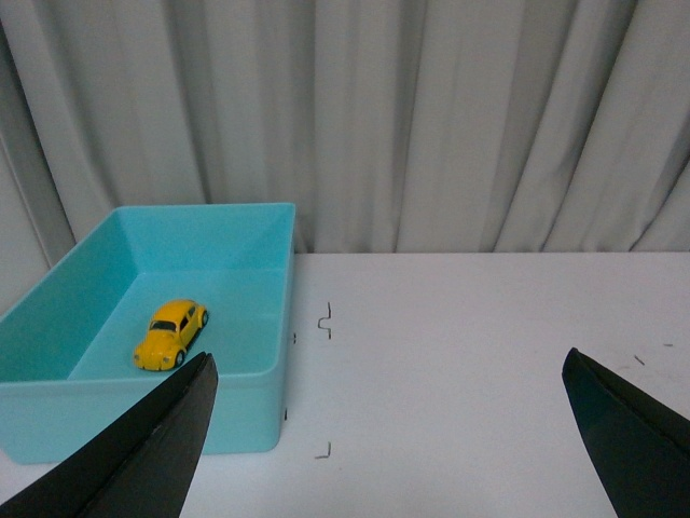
sideways alignment to the yellow car seen at [180, 318] (cm) = left by 18
end effector approach offset of the yellow car seen at [180, 318] (cm) = 28
